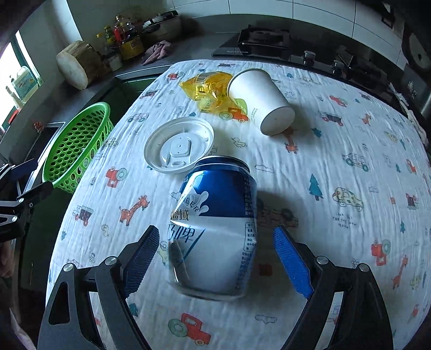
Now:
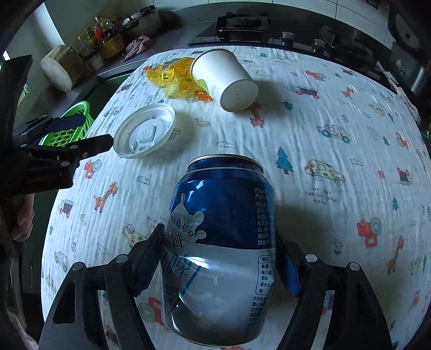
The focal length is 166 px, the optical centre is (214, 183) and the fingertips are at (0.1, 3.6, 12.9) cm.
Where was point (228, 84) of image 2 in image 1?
[271, 110]
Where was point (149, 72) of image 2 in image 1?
[184, 83]
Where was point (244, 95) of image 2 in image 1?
[281, 120]
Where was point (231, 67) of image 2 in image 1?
[271, 91]
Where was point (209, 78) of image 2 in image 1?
[249, 99]
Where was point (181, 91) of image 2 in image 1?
[214, 106]
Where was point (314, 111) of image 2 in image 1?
[339, 139]
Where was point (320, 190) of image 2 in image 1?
[344, 216]
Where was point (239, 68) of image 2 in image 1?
[278, 92]
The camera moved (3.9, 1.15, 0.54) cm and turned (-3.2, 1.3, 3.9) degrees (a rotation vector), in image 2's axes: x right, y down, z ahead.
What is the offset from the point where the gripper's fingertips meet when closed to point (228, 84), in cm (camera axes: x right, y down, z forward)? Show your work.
Same point in image 1: (271, 110)
Lens distortion: too large to triangulate
Depth by eye ≈ 15.9 cm
Right of the camera ≈ 1.5 cm
Down from the camera ≈ -10.8 cm
Offset = (right, down, depth) − fingertips = (1.5, -10.8, 15.9) − (0.1, 3.6, 12.9) = (1.4, -14.4, 3.0) cm
Between the fingers? no
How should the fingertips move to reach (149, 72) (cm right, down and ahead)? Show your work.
Same point in image 1: (184, 83)
Lens distortion: too large to triangulate
Depth by eye ≈ 19.7 cm
Right of the camera ≈ -10.0 cm
Down from the camera ≈ -16.8 cm
Offset = (right, down, depth) − fingertips = (-10.0, -16.8, 19.7) − (0.1, 3.6, 12.9) = (-10.1, -20.4, 6.8) cm
Between the fingers? no
